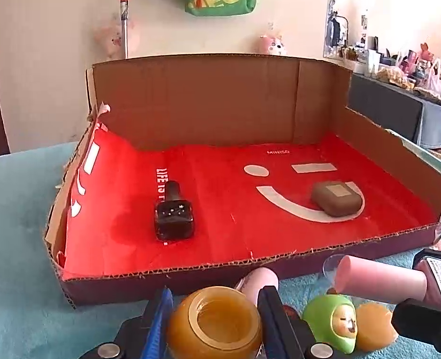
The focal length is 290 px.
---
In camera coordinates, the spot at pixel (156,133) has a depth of 401mm.
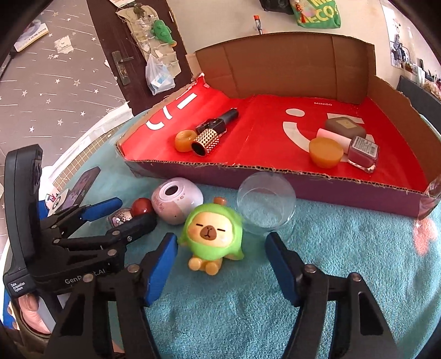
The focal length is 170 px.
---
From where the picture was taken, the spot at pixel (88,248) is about 98mm away.
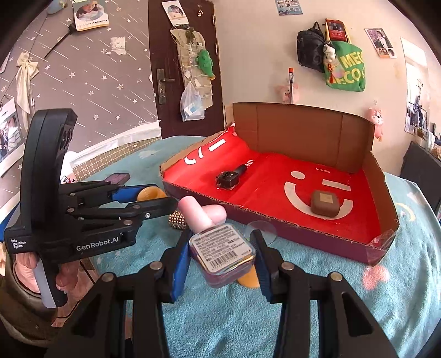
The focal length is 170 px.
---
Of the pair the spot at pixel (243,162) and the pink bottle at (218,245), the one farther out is the spot at pixel (243,162).
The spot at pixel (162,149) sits 568mm from the camera.
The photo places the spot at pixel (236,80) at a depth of 1337mm.
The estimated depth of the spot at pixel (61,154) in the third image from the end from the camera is 427mm.
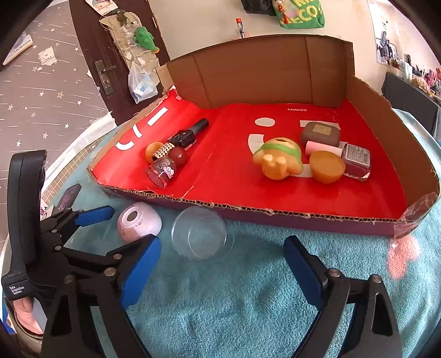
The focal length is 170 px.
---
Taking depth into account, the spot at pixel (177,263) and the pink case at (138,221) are 53mm apart.
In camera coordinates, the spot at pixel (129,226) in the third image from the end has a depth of 129mm.
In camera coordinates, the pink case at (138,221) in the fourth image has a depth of 144mm.
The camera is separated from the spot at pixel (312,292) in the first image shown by 208mm.
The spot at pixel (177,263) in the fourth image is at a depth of 131mm.
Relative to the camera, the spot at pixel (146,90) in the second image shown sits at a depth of 915mm.
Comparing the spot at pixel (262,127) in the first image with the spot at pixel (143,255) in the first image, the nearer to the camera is the spot at pixel (143,255) in the first image.
